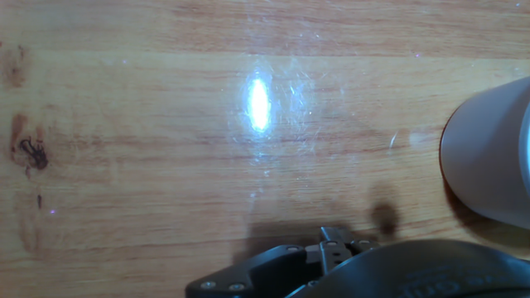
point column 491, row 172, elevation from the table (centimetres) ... 8.4
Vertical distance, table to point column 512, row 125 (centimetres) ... 10.8
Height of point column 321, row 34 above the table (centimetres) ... 0.0
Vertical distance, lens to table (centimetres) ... 36.6
